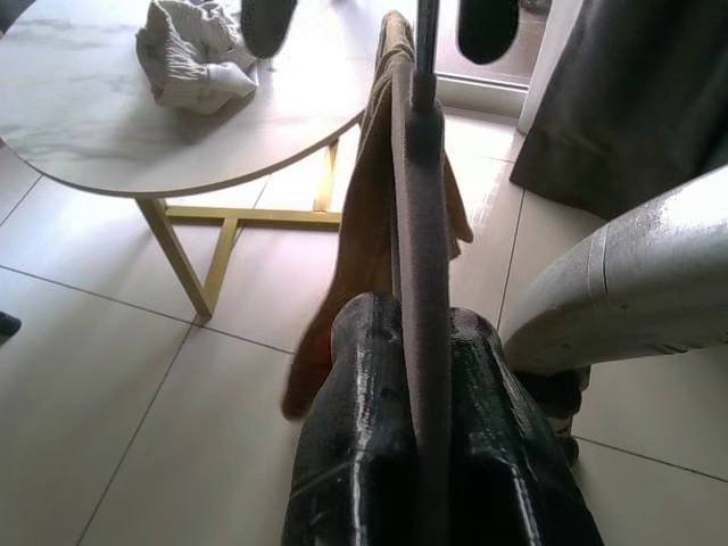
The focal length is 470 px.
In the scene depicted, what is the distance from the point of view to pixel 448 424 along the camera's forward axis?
0.061m

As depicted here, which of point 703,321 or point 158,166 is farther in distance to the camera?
point 158,166

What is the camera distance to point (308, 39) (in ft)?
1.710

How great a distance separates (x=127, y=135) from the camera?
47.1 centimetres

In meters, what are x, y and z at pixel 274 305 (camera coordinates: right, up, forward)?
(-0.173, -0.063, 0.864)

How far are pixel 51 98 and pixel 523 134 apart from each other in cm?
93.2

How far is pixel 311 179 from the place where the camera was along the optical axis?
39.82 inches

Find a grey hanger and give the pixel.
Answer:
(422, 273)

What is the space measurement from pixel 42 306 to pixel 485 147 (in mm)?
1010

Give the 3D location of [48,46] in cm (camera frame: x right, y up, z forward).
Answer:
(-39.5, 28.2, 55.8)

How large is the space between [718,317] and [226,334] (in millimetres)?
761

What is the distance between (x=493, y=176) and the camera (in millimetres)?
1026

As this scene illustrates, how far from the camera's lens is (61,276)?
915 mm

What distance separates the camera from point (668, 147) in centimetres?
81.2

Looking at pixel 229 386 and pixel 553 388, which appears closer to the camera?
pixel 553 388

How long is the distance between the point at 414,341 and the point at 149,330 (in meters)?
0.902

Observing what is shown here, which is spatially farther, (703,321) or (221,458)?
(221,458)

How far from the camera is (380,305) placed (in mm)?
82
